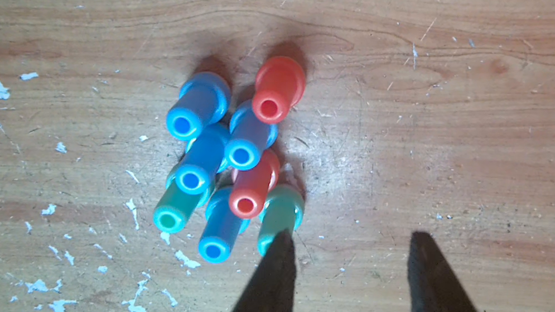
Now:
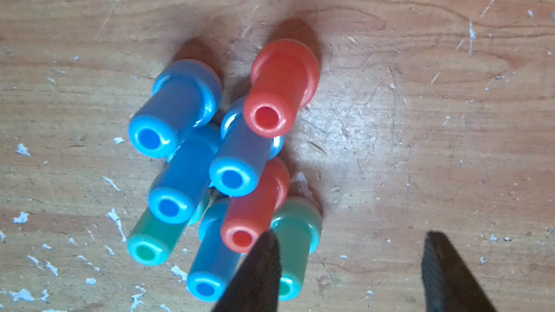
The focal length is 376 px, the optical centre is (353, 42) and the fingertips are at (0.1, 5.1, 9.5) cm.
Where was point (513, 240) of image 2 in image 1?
[454, 217]
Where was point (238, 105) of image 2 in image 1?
[244, 105]
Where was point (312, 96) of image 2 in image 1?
[300, 99]
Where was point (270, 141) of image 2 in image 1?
[269, 129]
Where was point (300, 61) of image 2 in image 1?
[292, 72]
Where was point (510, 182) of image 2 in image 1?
[448, 168]
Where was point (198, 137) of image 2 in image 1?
[212, 131]
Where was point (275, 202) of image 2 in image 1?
[269, 184]
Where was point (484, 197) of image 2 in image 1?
[429, 181]
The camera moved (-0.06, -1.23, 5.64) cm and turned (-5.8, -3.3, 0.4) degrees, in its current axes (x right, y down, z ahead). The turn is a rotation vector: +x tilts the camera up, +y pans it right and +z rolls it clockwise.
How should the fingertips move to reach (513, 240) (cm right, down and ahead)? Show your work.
Match in image 1: (454, 217)
Lens distortion: small
With the camera's turn undone = (454, 217) rotated by (5.8, 3.3, -0.4) degrees = (474, 174)
Disparity in y = 174 − 240 = -66 px
Pixels from centre = 174 − 42 = 132 px
Depth = (focal length × move down − pixels from centre × move ahead) / disparity = (376 × (-1.23) − 132 × 5.64) / (-66) = (-462.48 − 744.48) / (-66) = -1206.96 / (-66) = 18.3 cm
Right of the camera ≈ 7.8 cm
Down from the camera ≈ 9.0 cm
Offset = (right, down, depth) − fingertips = (7.8, 9.0, 18.3) − (0.1, 5.1, 9.5) = (7.7, 3.9, 8.8) cm
Between the fingers? no
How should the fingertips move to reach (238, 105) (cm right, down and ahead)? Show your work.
Match in image 1: (244, 105)
Lens distortion: small
With the camera's turn undone = (244, 105) rotated by (5.8, 3.3, -0.4) degrees = (269, 66)
Disparity in y = 66 − 105 = -39 px
Pixels from centre = 66 − 42 = 24 px
Depth = (focal length × move down − pixels from centre × move ahead) / disparity = (376 × (-1.23) − 24 × 5.64) / (-39) = (-462.48 − 135.36) / (-39) = -597.84 / (-39) = 15.3 cm
Right of the camera ≈ -4.7 cm
Down from the camera ≈ 2.4 cm
Offset = (right, down, depth) − fingertips = (-4.7, 2.4, 15.3) − (0.1, 5.1, 9.5) = (-4.8, -2.7, 5.8) cm
Between the fingers? no
